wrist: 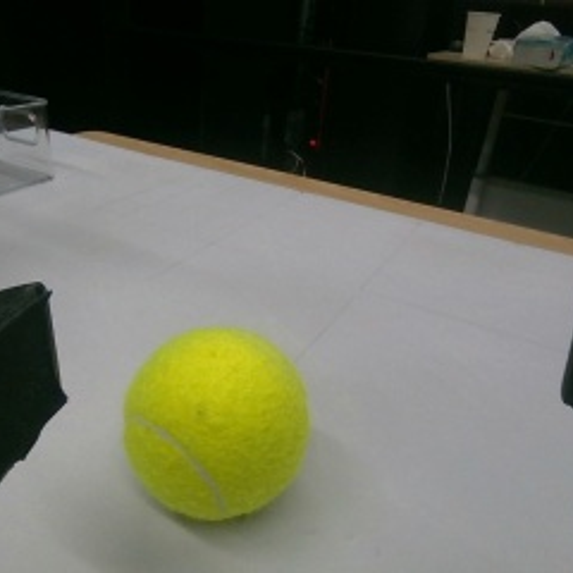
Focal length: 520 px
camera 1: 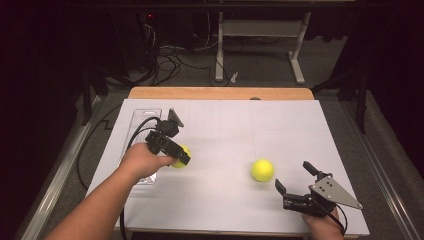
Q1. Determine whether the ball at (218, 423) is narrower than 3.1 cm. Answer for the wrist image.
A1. no

